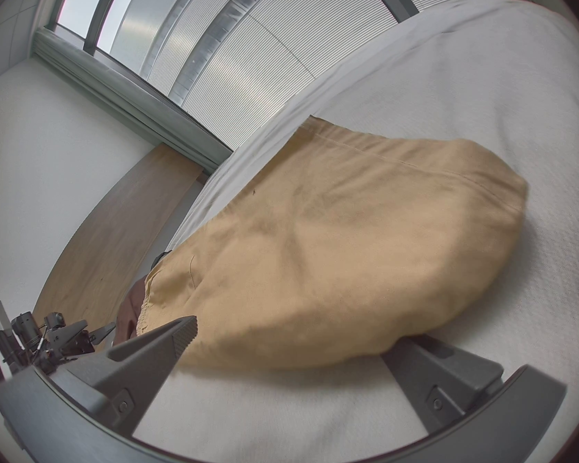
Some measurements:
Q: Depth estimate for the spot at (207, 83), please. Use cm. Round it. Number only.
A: 84
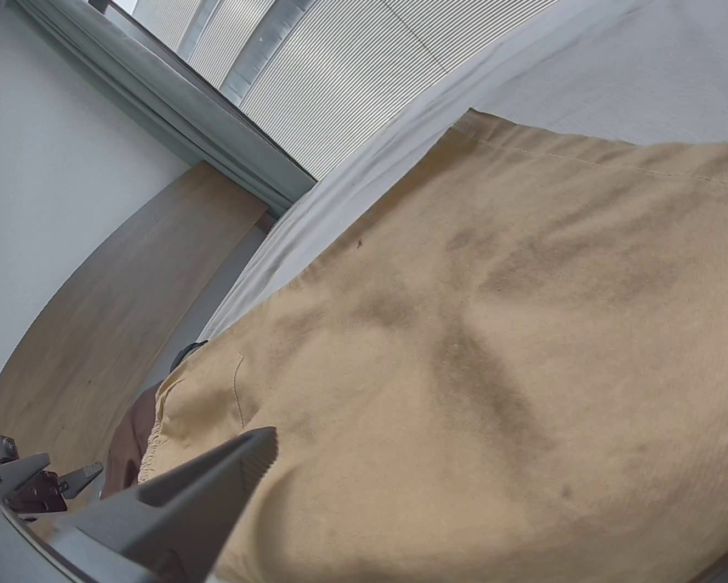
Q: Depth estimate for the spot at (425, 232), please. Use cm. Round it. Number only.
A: 15
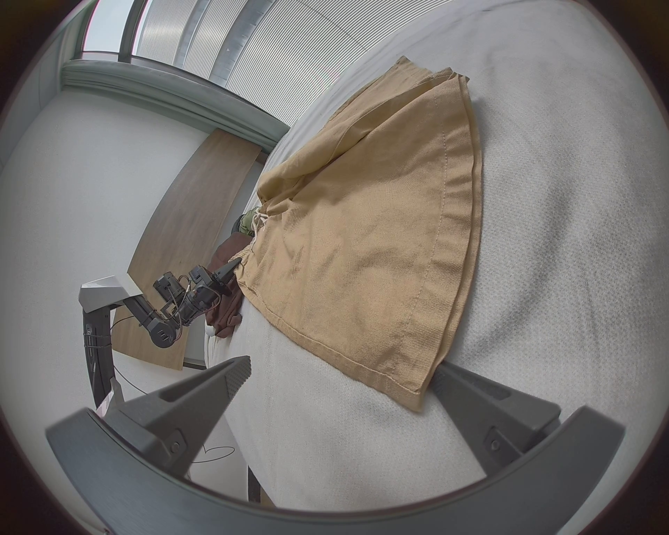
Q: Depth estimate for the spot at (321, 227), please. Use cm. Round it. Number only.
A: 20
